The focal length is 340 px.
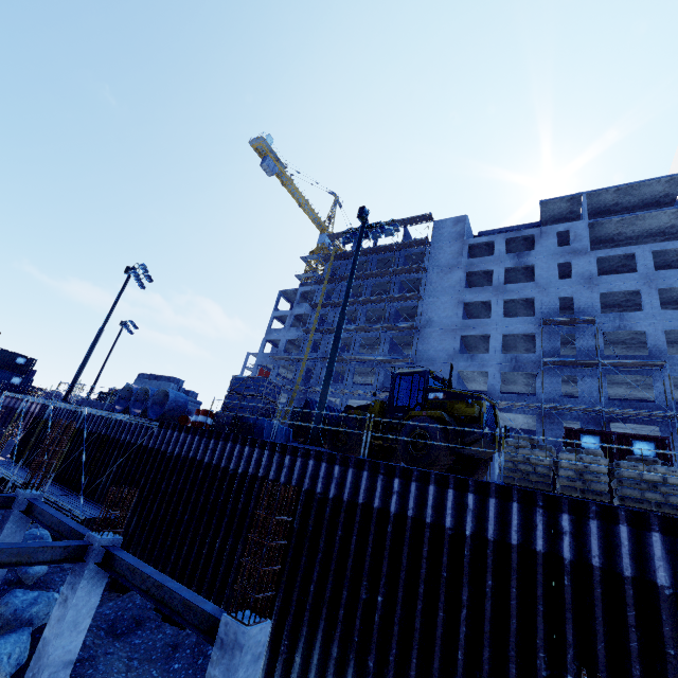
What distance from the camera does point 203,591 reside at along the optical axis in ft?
36.5

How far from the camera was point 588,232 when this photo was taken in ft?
112

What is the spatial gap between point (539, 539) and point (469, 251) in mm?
39815

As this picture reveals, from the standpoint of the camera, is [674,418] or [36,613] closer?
[36,613]

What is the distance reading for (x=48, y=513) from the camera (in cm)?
977

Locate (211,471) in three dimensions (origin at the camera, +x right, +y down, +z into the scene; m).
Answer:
(-4.96, 5.16, 13.16)

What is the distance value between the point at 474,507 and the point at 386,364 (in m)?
30.5

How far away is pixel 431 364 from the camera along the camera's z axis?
36.2 meters

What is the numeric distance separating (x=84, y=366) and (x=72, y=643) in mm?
21647

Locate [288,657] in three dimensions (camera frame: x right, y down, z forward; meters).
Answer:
(-1.36, 8.58, 9.14)

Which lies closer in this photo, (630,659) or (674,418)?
(630,659)

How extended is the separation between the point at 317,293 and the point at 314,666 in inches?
1717

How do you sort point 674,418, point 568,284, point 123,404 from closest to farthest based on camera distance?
point 123,404 < point 674,418 < point 568,284

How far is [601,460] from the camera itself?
8430 millimetres

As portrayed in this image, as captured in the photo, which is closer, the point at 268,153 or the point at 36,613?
the point at 36,613

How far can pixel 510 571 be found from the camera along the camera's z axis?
7.63m

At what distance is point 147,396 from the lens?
17.9 m

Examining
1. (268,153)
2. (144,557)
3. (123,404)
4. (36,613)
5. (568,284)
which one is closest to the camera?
(36,613)

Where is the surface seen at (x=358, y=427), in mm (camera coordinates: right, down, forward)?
(841, 3794, 14539)

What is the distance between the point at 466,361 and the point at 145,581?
3236 centimetres

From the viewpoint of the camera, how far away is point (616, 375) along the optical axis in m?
28.1

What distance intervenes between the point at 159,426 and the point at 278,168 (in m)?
56.1

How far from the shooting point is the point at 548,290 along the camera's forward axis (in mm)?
33562
